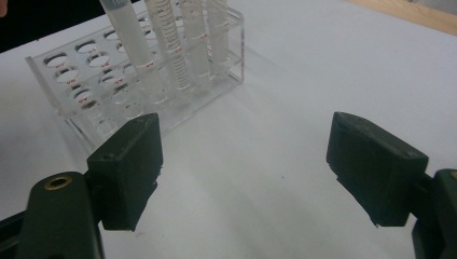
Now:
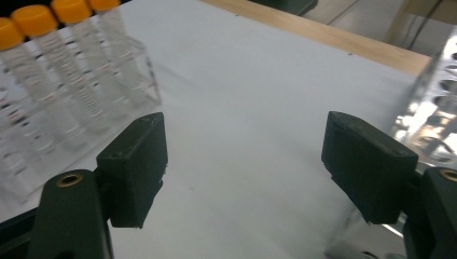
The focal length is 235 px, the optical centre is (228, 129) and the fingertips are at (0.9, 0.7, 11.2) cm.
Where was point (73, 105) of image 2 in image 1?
[167, 76]
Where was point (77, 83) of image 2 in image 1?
[174, 52]
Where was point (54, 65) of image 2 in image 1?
[157, 30]
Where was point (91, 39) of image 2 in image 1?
[195, 4]
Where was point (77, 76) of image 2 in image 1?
[176, 44]
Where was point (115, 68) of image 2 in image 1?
[210, 39]
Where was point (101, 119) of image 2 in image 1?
[187, 93]
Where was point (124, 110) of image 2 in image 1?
[207, 86]
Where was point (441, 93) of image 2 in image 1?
out of view
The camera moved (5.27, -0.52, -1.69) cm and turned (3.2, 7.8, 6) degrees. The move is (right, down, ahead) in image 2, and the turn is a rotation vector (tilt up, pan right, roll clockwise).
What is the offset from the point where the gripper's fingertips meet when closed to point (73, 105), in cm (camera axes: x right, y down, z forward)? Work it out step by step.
Same point in image 1: (167, 76)
Lens distortion: small
With the camera's turn undone = (167, 76) rotated by (-3.2, -7.8, -6) degrees = (127, 96)
Disparity in x = 127 - 73 = 54 px
Pixels from centre = 127 - 228 = -101 px
Depth = (focal length · move right - pixels from centre · move ahead) / disparity = (235 · 5.27 - (-101) · (-1.69)) / 54 = (1238.45 - 170.69) / 54 = 1067.76 / 54 = 19.8 cm
Right of the camera = (x - centre x) · depth / focal length = (73 - 228) · 19.8 / 235 = -13.1 cm
Down from the camera = (y - centre y) · depth / focal length = (105 - 129) · 19.8 / 235 = -2.0 cm
From the fingertips = (right, down, depth) - fingertips = (-13.1, -2.0, 19.8) - (0.9, 0.7, 11.2) = (-14.0, -2.7, 8.6) cm
Is that point where the fingertips would close? no
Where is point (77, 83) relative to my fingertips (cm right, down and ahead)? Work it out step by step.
Same point in image 1: (174, 52)
Lens distortion: small
With the camera's turn undone = (174, 52) rotated by (-3.2, -7.8, -6) degrees = (133, 71)
Disparity in x = 133 - 77 = 56 px
Pixels from centre = 133 - 228 = -95 px
Depth = (focal length · move right - pixels from centre · move ahead) / disparity = (235 · 5.27 - (-95) · (-1.69)) / 56 = (1238.45 - 160.55) / 56 = 1077.9 / 56 = 19.2 cm
Right of the camera = (x - centre x) · depth / focal length = (77 - 228) · 19.2 / 235 = -12.3 cm
Down from the camera = (y - centre y) · depth / focal length = (83 - 129) · 19.2 / 235 = -3.8 cm
From the fingertips = (right, down, depth) - fingertips = (-12.3, -3.8, 19.2) - (0.9, 0.7, 11.2) = (-13.2, -4.5, 8.0) cm
Is that point where the fingertips would close? no
